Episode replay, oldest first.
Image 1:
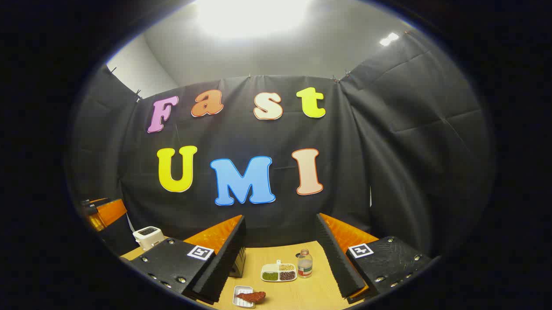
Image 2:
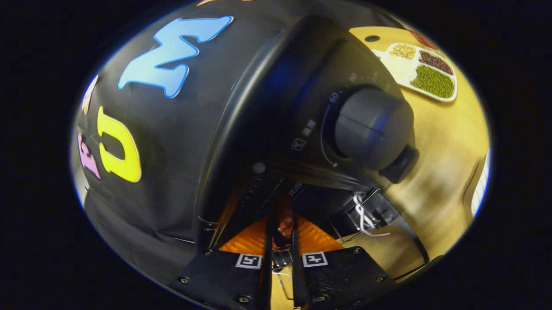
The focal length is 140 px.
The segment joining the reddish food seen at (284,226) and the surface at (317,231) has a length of 28 mm.
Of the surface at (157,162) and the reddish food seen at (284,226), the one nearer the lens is the reddish food seen at (284,226).
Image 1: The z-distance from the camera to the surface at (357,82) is 750 mm.
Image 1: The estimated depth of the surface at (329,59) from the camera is 1530 mm.
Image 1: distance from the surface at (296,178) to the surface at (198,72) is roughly 2369 mm
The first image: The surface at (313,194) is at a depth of 776 mm.
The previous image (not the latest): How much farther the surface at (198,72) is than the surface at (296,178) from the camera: 886 mm.
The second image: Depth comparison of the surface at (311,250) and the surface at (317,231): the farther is the surface at (317,231).
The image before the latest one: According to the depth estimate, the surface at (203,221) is 668 mm from the camera.
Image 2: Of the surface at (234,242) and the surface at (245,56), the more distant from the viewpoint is the surface at (245,56).
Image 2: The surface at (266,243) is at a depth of 82 mm.
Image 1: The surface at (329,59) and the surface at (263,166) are 2054 mm apart.
